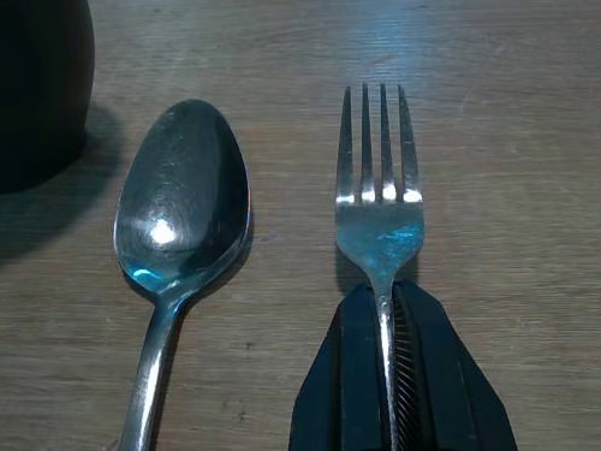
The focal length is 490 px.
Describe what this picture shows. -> A metal spoon and a metal fork are side by side on a brown surface, with dark gripper jaws at the fork's handle and part of a dark rounded object at the top left.
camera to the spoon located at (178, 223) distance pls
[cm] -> 12.8
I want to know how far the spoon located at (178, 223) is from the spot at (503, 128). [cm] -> 11.1
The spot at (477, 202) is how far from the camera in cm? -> 14.1
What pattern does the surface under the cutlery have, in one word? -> Woodgrain
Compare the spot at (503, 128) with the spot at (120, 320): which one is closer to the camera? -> spot at (120, 320)
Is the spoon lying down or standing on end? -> Lying down
